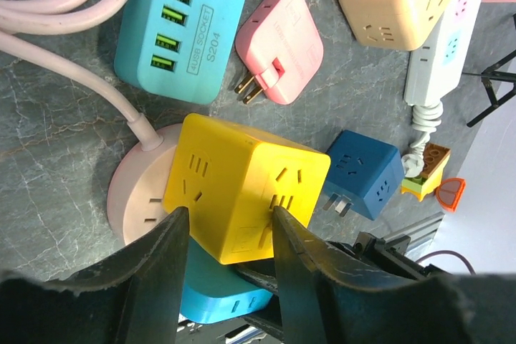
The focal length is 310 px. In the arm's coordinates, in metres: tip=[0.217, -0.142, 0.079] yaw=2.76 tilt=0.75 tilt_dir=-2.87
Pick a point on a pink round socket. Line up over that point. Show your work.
Pink round socket: at (132, 204)
Going straight down, the gripper lands at: (228, 211)
Error right in the picture ≈ -0.032 m
Error up in the picture ≈ -0.007 m (measured in the arm's xy plane; from this camera angle, the point appears above the landing spot)
Picture right, in the arm's axes = (cos(yaw), sin(yaw)) = (cos(2.76), sin(2.76)) = (-0.928, 0.372)
Picture up, in the arm's axes = (-sin(yaw), cos(yaw)) = (-0.372, -0.928)
Move = error right · picture right + error up · picture up = -0.032 · (-0.928, 0.372) + (-0.007) · (-0.372, -0.928) = (0.032, -0.005) m
Target = tip + move = (0.217, -0.142) + (0.032, -0.005) = (0.249, -0.147) m
Distance to move = √(0.032² + (-0.005)²) = 0.032 m
Lined up already (within 0.02 m)? 0.032 ≥ 0.02, so no
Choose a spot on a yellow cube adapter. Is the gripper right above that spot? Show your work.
Yellow cube adapter: at (246, 172)
Going straight down, the gripper lands at: (228, 211)
Error right in the picture ≈ 0.000 m
Error up in the picture ≈ 0.027 m
Picture right, in the arm's axes = (cos(yaw), sin(yaw)) = (cos(2.76), sin(2.76)) = (-0.928, 0.372)
Picture up, in the arm's axes = (-sin(yaw), cos(yaw)) = (-0.372, -0.928)
Move = error right · picture right + error up · picture up = 0.000 · (-0.928, 0.372) + 0.027 · (-0.372, -0.928) = (-0.010, -0.025) m
Target = tip + move = (0.217, -0.142) + (-0.010, -0.025) = (0.207, -0.167) m
Distance to move = √((-0.010)² + (-0.025)²) = 0.027 m
Lined up (within 0.02 m)? 0.027 ≥ 0.02, so no
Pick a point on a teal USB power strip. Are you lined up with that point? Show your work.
Teal USB power strip: at (178, 44)
Going straight down, the gripper lands at: (228, 211)
Error right in the picture ≈ 0.002 m
Error up in the picture ≈ 0.073 m
Picture right, in the arm's axes = (cos(yaw), sin(yaw)) = (cos(2.76), sin(2.76)) = (-0.928, 0.372)
Picture up, in the arm's axes = (-sin(yaw), cos(yaw)) = (-0.372, -0.928)
Move = error right · picture right + error up · picture up = 0.002 · (-0.928, 0.372) + 0.073 · (-0.372, -0.928) = (-0.029, -0.067) m
Target = tip + move = (0.217, -0.142) + (-0.029, -0.067) = (0.188, -0.209) m
Distance to move = √((-0.029)² + (-0.067)²) = 0.073 m
Lined up (within 0.02 m)? 0.073 ≥ 0.02, so no
